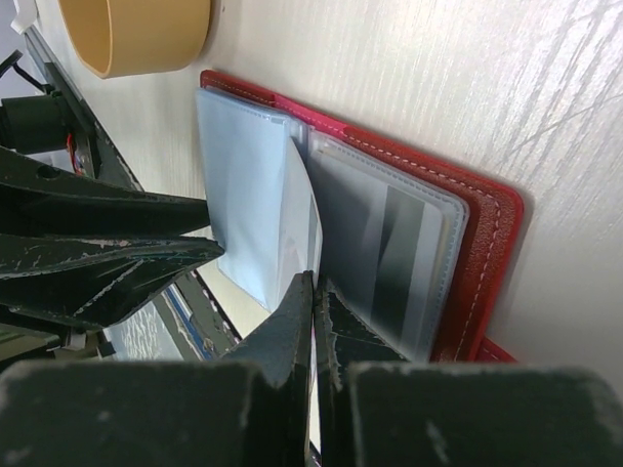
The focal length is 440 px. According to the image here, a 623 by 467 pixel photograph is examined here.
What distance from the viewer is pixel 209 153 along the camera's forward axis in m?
0.205

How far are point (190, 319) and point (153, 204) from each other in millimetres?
149

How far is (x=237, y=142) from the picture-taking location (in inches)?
7.21

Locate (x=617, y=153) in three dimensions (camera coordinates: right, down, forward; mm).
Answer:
(56, -15, 79)

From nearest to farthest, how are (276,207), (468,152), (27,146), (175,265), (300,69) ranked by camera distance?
(468,152) → (300,69) → (276,207) → (175,265) → (27,146)

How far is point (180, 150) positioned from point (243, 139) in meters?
0.100

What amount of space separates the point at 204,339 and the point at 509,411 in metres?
0.314

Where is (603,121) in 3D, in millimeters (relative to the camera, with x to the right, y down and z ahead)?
(53, -21, 79)

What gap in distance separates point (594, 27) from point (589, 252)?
0.042 meters

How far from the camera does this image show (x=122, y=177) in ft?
1.324

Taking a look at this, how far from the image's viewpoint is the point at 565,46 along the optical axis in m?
0.081

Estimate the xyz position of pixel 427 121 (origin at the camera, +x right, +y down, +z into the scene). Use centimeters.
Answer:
(3.0, -2.8, 11.2)

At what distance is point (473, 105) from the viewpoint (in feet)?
0.328

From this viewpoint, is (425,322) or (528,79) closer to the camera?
(528,79)

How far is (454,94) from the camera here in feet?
0.339

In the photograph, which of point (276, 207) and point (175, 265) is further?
point (175, 265)

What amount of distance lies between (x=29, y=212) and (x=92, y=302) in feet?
0.167

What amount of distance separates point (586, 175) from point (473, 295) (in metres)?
0.040

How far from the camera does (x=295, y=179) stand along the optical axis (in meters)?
0.156

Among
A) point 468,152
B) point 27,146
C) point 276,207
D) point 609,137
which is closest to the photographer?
point 609,137

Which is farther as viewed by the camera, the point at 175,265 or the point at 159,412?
the point at 175,265

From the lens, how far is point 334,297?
0.117 meters

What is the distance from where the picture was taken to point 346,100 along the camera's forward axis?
0.134m
